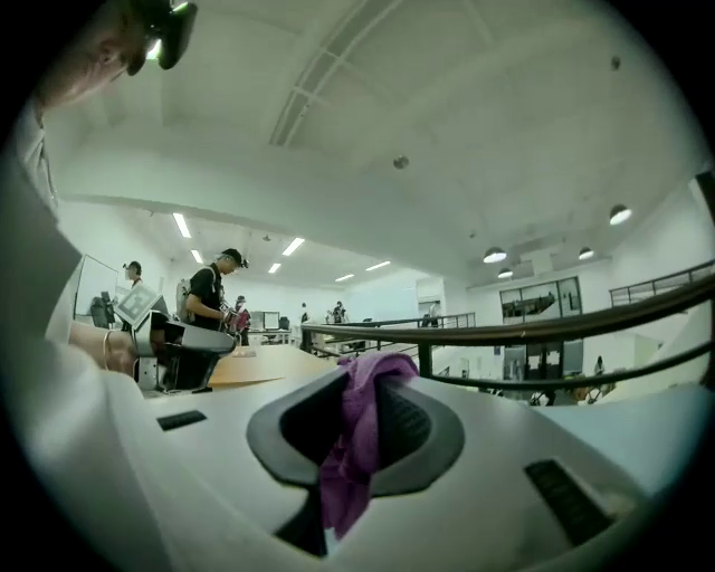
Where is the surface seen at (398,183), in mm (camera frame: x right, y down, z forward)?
(696, -1699, 2681)

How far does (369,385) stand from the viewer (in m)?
0.088

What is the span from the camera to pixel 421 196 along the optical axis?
286.3 cm

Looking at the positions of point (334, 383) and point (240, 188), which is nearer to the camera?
point (334, 383)

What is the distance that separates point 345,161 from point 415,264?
236.5cm

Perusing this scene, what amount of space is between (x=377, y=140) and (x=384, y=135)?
5.12 inches

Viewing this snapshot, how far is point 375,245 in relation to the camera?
9.401ft

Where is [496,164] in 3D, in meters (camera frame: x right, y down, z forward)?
(2.284, -1.920, 1.985)

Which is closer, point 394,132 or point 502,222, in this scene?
point 394,132

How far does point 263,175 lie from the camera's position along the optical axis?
6.022 ft

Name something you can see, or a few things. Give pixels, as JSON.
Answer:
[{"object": "hall", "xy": [207, 303]}, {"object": "cloth", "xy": [355, 447]}]

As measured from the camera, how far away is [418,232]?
3455 millimetres

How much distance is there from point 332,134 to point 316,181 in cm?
72.3

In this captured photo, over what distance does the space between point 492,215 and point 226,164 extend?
481.7 cm

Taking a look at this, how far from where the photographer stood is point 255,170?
69.91 inches

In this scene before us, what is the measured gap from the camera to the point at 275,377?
0.841 m

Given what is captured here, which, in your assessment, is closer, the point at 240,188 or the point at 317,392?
the point at 317,392

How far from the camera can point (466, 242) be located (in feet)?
12.961
